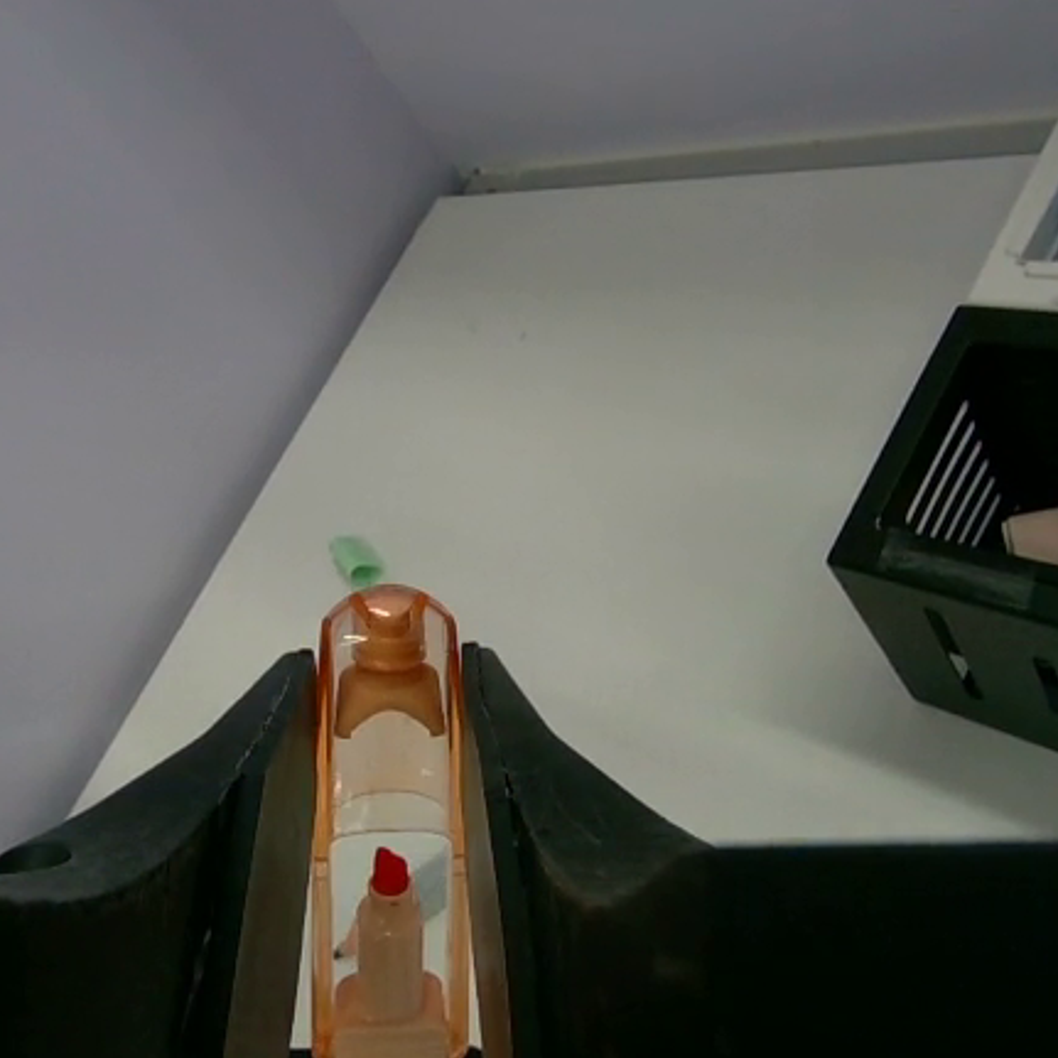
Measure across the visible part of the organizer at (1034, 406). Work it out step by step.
Physical size ~ 15.7 cm
Edges: (1017, 310), (1017, 735)
Size in the image = 735 - 310 = 425 px
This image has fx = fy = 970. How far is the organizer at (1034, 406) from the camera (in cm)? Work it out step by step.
Distance from the camera = focal length * physical size / size in the image = 970 * 15.7 / 425 = 35.8 cm
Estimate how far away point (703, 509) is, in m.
0.515
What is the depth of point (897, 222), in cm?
53.1
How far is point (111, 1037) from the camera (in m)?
0.057
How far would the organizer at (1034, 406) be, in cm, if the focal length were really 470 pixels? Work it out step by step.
Distance from the camera = focal length * physical size / size in the image = 470 * 15.7 / 425 = 17.4 cm
